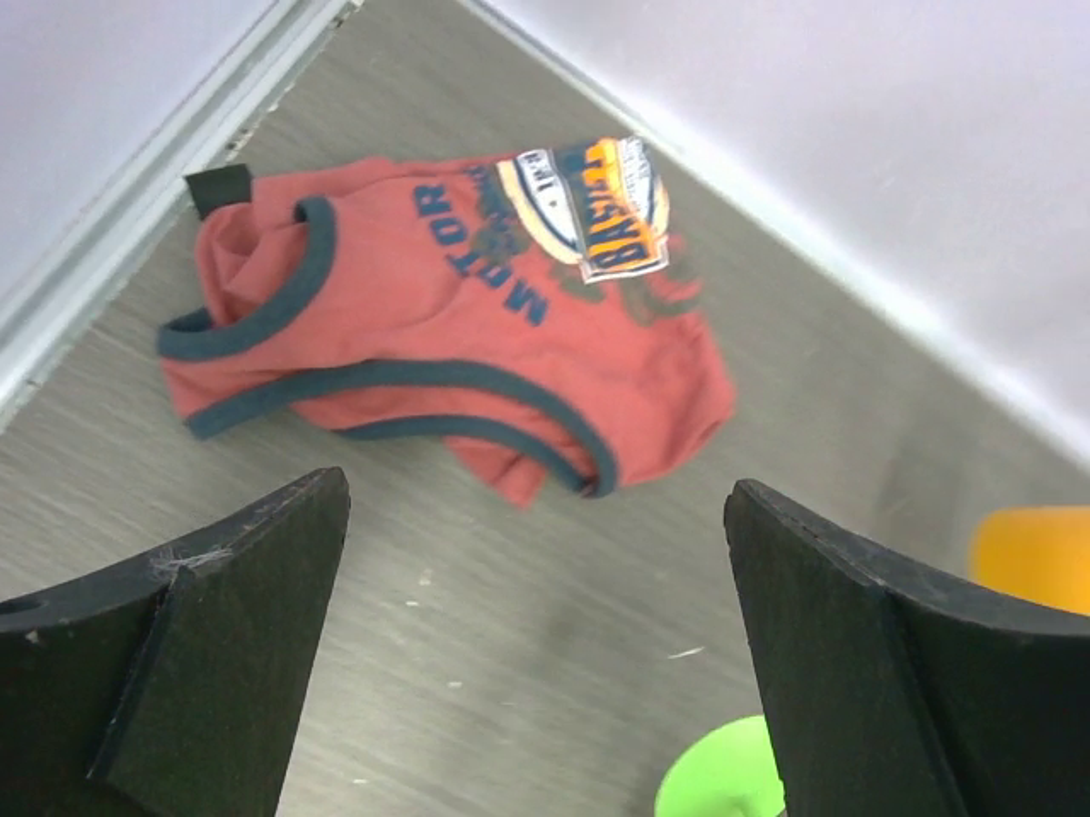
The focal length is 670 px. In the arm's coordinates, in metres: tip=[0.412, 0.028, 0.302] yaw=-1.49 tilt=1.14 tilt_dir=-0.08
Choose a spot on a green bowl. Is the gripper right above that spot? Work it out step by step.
Green bowl: pixel (724, 775)
Where the gripper would land: (385, 537)
Gap right in the picture ≈ 0.232 m
Gap up in the picture ≈ -0.151 m
Picture right, in the arm's axes = (cos(yaw), sin(yaw)) = (cos(-1.49), sin(-1.49)) = (0.081, -0.997)
Picture up, in the arm's axes = (-sin(yaw), cos(yaw)) = (0.997, 0.081)
Move = gap right × picture right + gap up × picture up = 0.232 × (0.081, -0.997) + (-0.151) × (0.997, 0.081) = (-0.132, -0.244) m
Goal = tip + move = (0.412, 0.028) + (-0.132, -0.244) = (0.280, -0.216) m
Distance to move = √((-0.132)² + (-0.244)²) = 0.277 m
Lined up (within 0.02 m)? 0.277 ≥ 0.02, so no
